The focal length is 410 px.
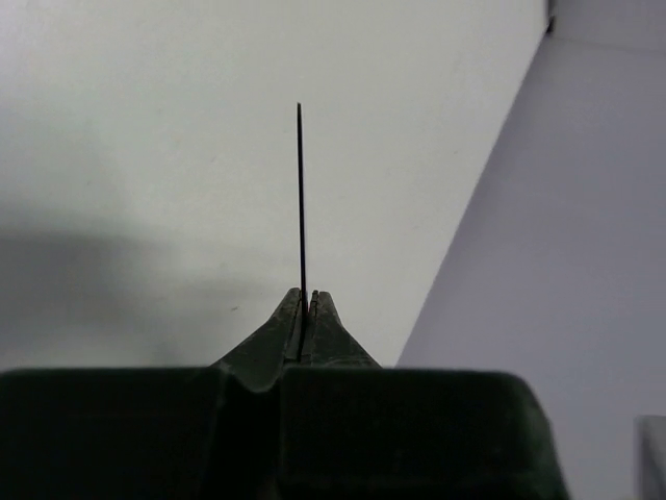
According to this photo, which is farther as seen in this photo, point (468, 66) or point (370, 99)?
point (468, 66)

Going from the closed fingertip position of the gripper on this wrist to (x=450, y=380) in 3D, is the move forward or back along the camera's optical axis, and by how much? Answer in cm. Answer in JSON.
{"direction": "back", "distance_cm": 11.6}

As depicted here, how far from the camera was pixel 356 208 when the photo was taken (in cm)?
36.4

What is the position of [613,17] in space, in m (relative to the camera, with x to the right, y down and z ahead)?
(0.427, -0.351, 0.600)

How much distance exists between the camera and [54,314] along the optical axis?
18.0 centimetres

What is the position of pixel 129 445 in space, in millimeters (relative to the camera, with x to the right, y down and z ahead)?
(-15, 14, 31)

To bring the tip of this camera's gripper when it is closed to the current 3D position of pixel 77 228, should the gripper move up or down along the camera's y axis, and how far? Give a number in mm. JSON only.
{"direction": "up", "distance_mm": 28}

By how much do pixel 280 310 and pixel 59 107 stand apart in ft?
0.380

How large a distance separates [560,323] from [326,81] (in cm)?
58.1

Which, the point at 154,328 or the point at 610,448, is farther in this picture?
the point at 610,448

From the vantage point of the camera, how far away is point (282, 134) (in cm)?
25.2

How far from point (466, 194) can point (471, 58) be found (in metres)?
0.228

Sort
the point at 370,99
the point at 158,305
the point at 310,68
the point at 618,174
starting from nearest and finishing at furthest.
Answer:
the point at 158,305 < the point at 310,68 < the point at 370,99 < the point at 618,174

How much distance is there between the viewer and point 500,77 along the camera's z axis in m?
0.535

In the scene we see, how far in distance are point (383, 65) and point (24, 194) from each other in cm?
25.2

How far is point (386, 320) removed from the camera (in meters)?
0.554

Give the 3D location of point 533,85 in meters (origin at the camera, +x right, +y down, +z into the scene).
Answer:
(0.356, -0.287, 0.692)

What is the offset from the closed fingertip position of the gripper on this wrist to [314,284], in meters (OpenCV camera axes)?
(-0.004, 0.010, 0.208)

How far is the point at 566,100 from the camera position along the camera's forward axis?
66.6 cm

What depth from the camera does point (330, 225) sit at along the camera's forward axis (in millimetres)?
339

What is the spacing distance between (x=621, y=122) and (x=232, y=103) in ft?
2.192

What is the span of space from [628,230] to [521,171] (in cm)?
18.1

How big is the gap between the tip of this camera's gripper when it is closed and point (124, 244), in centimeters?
10.4

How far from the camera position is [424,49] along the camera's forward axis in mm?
348

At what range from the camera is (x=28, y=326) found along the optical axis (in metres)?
0.173

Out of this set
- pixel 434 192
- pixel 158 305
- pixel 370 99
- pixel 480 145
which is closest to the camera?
pixel 158 305
